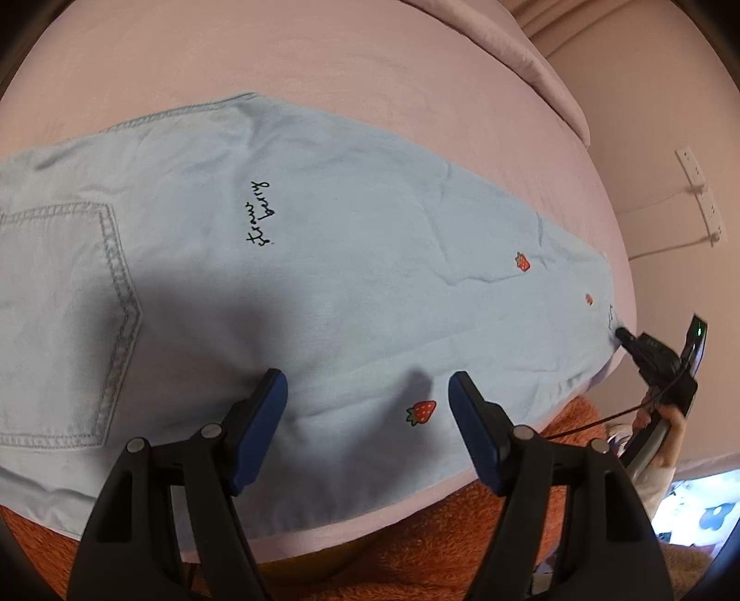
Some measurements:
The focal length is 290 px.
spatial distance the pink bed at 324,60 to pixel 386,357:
21.2 cm
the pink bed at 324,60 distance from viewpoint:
15.4 cm
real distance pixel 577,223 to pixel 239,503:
46.4 cm
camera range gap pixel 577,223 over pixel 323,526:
22.6 cm
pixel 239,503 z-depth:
8.1 cm
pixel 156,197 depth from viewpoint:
8.8 cm
